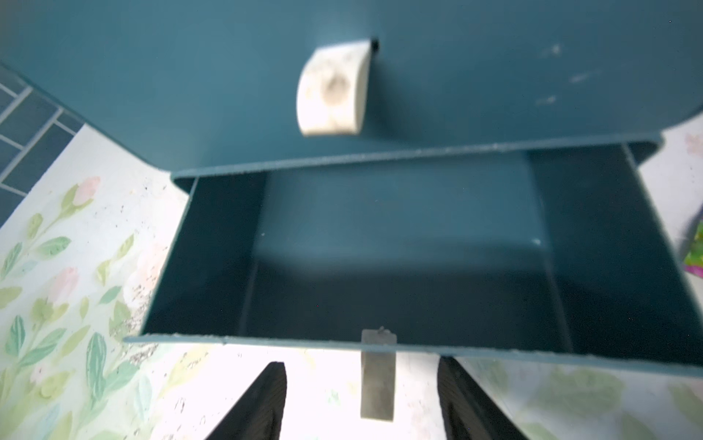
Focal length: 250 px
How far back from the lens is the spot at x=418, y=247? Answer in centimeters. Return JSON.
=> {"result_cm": 14.6}
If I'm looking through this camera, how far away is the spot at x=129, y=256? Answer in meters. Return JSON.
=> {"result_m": 0.297}
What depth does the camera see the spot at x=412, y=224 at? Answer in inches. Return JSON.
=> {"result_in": 5.9}
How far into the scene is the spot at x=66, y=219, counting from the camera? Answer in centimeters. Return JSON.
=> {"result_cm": 34.2}
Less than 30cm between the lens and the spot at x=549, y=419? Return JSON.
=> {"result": true}
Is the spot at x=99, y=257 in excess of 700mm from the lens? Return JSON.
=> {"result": false}
